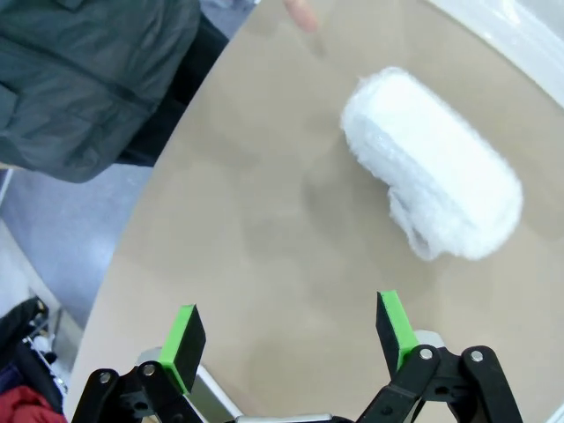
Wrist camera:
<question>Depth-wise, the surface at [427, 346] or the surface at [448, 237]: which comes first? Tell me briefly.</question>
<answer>That would be the surface at [427, 346].</answer>
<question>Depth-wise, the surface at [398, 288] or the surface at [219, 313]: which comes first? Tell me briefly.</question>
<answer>That would be the surface at [398, 288].</answer>
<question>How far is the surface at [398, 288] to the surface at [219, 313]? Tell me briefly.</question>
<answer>The distance is about 7.5 inches.</answer>
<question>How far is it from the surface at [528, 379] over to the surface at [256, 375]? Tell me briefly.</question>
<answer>approx 12.8 inches</answer>
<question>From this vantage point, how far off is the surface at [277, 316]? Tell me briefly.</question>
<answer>Close to 12.6 inches.</answer>
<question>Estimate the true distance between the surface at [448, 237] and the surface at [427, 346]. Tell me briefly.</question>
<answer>About 5.3 inches.</answer>
